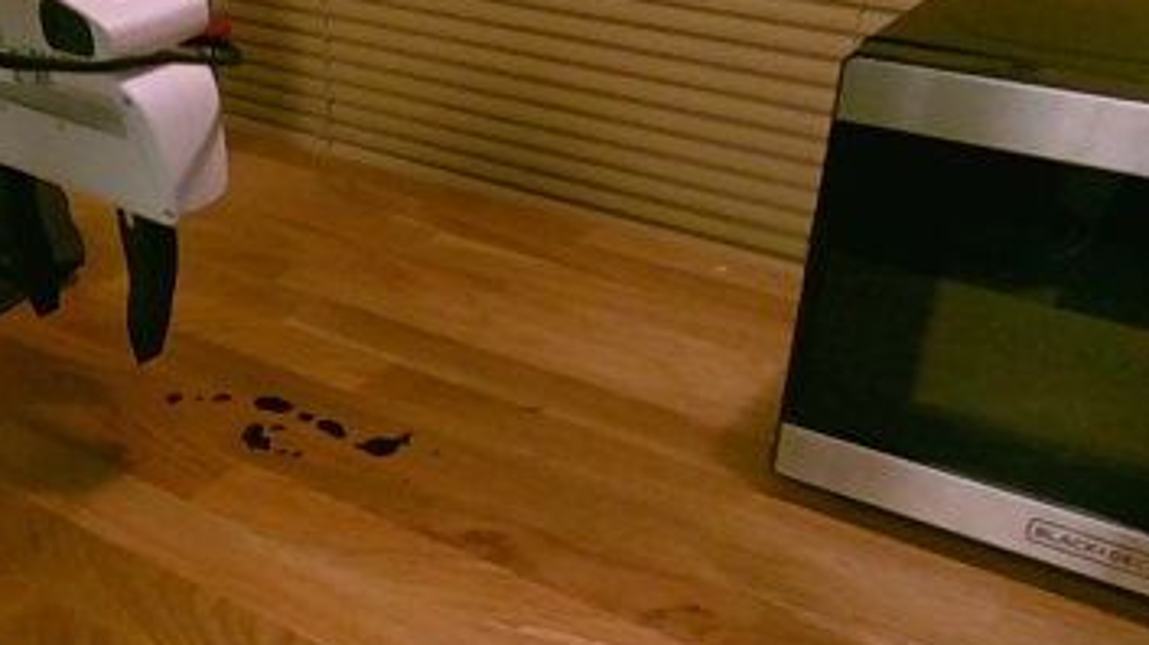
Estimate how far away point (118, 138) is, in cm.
59.5
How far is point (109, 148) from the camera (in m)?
0.603
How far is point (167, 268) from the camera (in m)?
0.657
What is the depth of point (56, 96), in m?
0.615
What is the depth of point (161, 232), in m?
0.640
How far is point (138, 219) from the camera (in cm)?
62.5
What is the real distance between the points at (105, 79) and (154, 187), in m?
0.052
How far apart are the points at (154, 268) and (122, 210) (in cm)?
3.5
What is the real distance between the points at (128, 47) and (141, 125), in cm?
3.4
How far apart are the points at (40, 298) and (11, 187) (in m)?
0.068
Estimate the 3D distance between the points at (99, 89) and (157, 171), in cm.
4.7
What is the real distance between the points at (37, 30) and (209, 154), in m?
0.091
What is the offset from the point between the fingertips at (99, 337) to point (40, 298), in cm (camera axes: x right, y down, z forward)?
-3.5, -2.3, 0.9
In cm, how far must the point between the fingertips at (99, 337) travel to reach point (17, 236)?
6.9
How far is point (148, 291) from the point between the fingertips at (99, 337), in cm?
7.4
